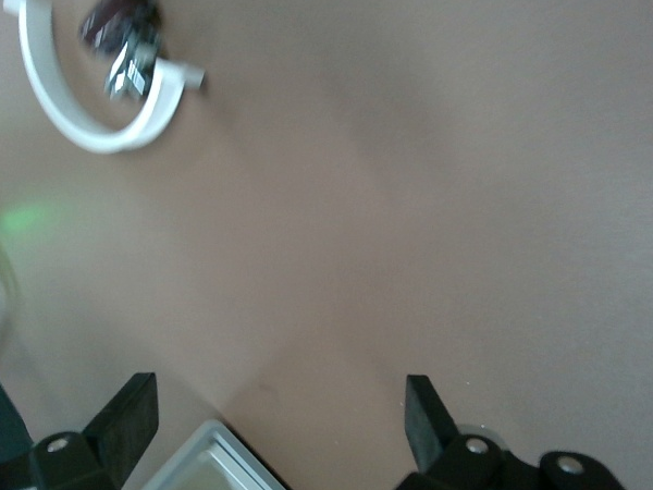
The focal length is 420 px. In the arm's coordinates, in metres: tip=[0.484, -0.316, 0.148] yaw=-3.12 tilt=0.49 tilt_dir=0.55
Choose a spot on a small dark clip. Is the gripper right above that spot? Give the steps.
Small dark clip: at (120, 34)
Going straight down, the gripper lands at: (383, 262)
Offset right in the image ≈ -0.202 m
Offset up in the image ≈ 0.159 m
Image right, in the arm's axes = (cos(yaw), sin(yaw)) = (cos(-3.12), sin(-3.12)) = (-1.000, -0.022)
Image up, in the arm's axes = (-sin(yaw), cos(yaw)) = (0.022, -1.000)
Move = offset right * image right + offset up * image up = -0.202 * (-1.000, -0.022) + 0.159 * (0.022, -1.000) = (0.205, -0.155) m
Target = tip + move = (0.484, -0.316) + (0.205, -0.155) = (0.689, -0.471) m
Distance to move = sqrt(0.205^2 + (-0.155)^2) = 0.257 m
Lined up (within 0.02 m)? 0.257 >= 0.02, so no
